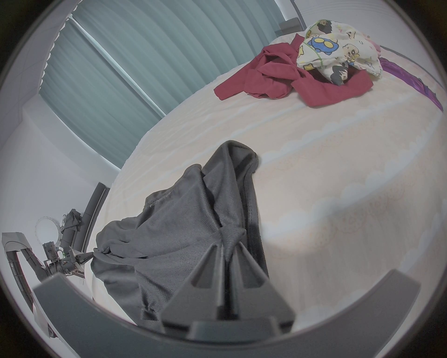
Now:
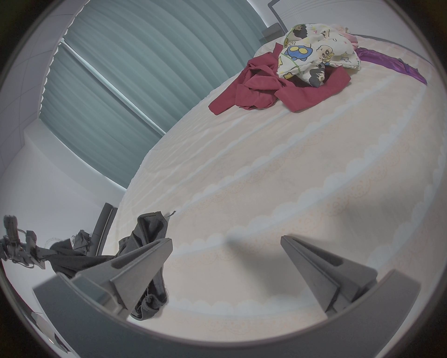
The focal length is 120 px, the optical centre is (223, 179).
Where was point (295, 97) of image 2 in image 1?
[314, 90]
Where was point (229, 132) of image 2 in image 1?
[234, 119]
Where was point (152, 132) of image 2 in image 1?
[152, 114]
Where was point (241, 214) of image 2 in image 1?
hidden
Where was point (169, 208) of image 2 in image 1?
hidden
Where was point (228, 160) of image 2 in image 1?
hidden
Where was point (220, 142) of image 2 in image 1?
[223, 129]
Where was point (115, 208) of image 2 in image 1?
[108, 189]
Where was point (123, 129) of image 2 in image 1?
[122, 107]
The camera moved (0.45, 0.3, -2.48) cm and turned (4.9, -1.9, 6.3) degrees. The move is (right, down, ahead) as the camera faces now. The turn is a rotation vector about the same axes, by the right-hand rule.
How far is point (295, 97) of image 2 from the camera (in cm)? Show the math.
Same point in image 1: (314, 90)
Lens distortion: too large to triangulate
Estimated depth ≈ 15.4 cm
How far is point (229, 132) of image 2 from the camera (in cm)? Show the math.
Same point in image 1: (234, 119)
Lens distortion: small
Corrected for the turn = (234, 119) rotated by (-4.9, 1.9, -6.3) degrees = (232, 130)
Parallax in x = 232 - 229 = 3 px, too small to triangulate
Estimated depth ≈ 26.3 cm
